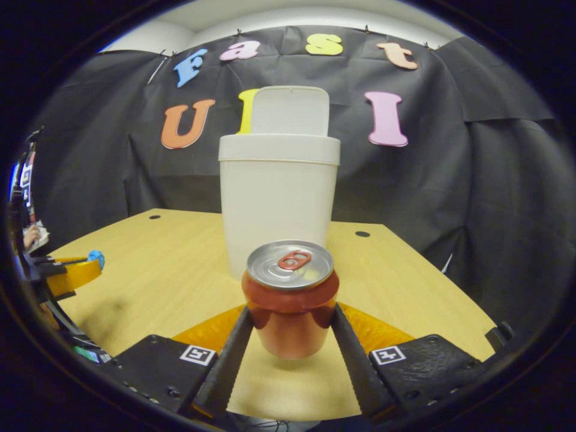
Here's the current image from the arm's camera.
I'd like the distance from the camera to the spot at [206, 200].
The spot at [206, 200] sits 82.7 centimetres from the camera.
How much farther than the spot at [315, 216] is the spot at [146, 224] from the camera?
Taking the spot at [315, 216] as the reference, the spot at [146, 224] is farther away by 34.1 centimetres.
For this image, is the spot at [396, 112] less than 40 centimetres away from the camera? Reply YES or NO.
NO
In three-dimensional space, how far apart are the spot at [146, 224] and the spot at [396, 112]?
The spot at [146, 224] and the spot at [396, 112] sit about 116.3 centimetres from each other.
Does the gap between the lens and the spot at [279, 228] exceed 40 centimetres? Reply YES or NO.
NO
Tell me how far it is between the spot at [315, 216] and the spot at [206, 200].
The straight-line distance between the spot at [315, 216] and the spot at [206, 200] is 67.9 centimetres.
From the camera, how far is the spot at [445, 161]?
From where the picture was taken, the spot at [445, 161] is about 59.4 centimetres away.
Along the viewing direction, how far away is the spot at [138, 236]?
The spot at [138, 236] has a depth from the camera of 51.3 centimetres.
